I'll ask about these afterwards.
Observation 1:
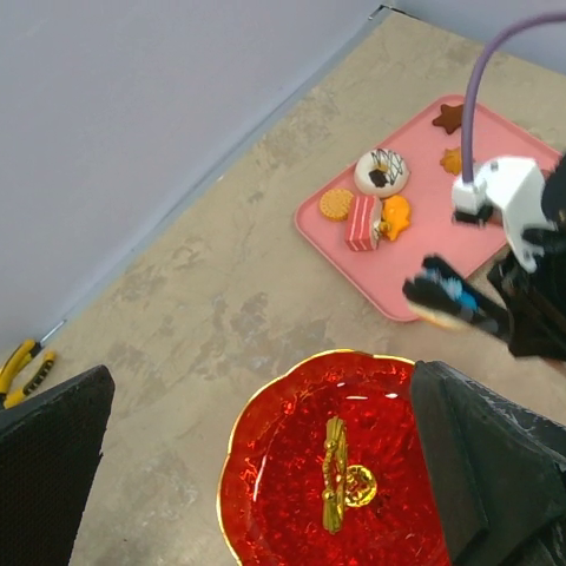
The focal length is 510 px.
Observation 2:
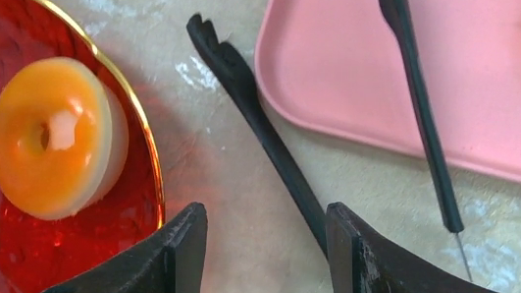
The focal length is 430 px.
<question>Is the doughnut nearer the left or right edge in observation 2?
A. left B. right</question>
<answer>A</answer>
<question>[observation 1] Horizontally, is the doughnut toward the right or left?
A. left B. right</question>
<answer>B</answer>
